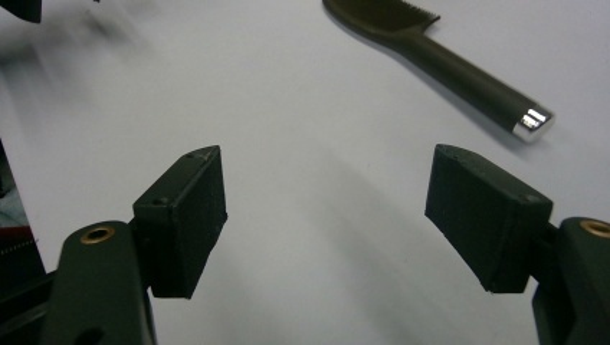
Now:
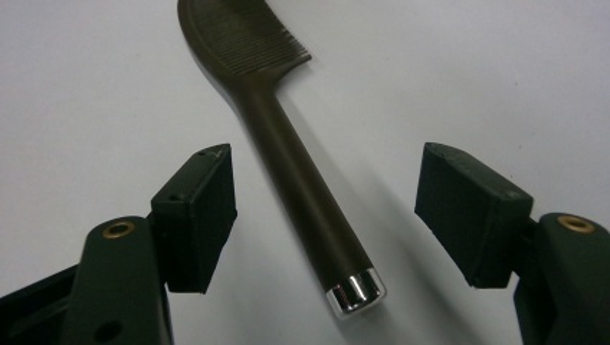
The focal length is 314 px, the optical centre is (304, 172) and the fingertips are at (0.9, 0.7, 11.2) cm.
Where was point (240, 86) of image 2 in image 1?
[401, 39]
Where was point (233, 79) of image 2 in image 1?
[392, 36]
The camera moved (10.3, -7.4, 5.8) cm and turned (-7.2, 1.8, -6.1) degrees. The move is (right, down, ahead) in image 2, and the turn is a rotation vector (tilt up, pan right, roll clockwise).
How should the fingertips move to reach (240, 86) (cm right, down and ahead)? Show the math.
Match in image 1: (401, 39)
Lens distortion: small
With the camera's turn undone = (401, 39) rotated by (7.2, -1.8, 6.1) degrees = (412, 3)
Shift in x = 412 − 240 = 172 px
Pixels from centre = 412 − 304 = 108 px
Depth = (focal length × move right − pixels from centre × move ahead) / shift = (314 × 10.3 − 108 × 5.8) / 172 = (3234.2 − 626.4) / 172 = 2607.8 / 172 = 15.2 cm
Right of the camera = (x − centre x) × depth / focal length = (240 − 304) × 15.2 / 314 = -3.1 cm
Down from the camera = (y − centre y) × depth / focal length = (86 − 172) × 15.2 / 314 = -4.2 cm
Offset = (right, down, depth) − fingertips = (-3.1, -4.2, 15.2) − (0.9, 0.7, 11.2) = (-4.0, -4.9, 4.0) cm
Between the fingers? no
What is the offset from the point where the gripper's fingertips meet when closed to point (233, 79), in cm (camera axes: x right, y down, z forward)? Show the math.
Match in image 1: (392, 36)
Lens distortion: small
With the camera's turn undone = (392, 36) rotated by (7.2, -1.8, 6.1) degrees = (404, -2)
Shift in x = 404 − 233 = 171 px
Pixels from centre = 404 − 304 = 100 px
Depth = (focal length × move right − pixels from centre × move ahead) / shift = (314 × 10.3 − 100 × 5.8) / 171 = (3234.2 − 580) / 171 = 2654.2 / 171 = 15.5 cm
Right of the camera = (x − centre x) × depth / focal length = (233 − 304) × 15.5 / 314 = -3.5 cm
Down from the camera = (y − centre y) × depth / focal length = (79 − 172) × 15.5 / 314 = -4.6 cm
Offset = (right, down, depth) − fingertips = (-3.5, -4.6, 15.5) − (0.9, 0.7, 11.2) = (-4.4, -5.3, 4.3) cm
Between the fingers? no
